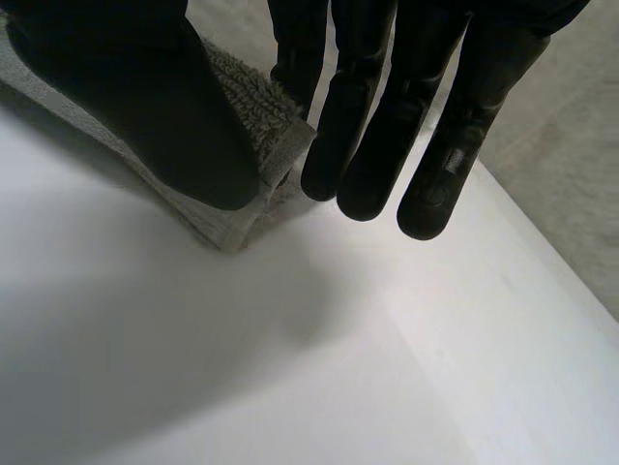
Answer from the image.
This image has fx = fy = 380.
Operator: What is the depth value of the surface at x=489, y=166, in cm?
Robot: Around 67.4 cm
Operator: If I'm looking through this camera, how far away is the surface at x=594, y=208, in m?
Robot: Around 0.575 m
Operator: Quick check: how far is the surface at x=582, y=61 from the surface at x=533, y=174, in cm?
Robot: Around 18.1 cm
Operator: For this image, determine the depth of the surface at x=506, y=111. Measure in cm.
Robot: Around 65.3 cm
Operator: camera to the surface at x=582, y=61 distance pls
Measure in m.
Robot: Around 0.581 m
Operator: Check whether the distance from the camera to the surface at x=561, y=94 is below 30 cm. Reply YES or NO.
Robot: NO
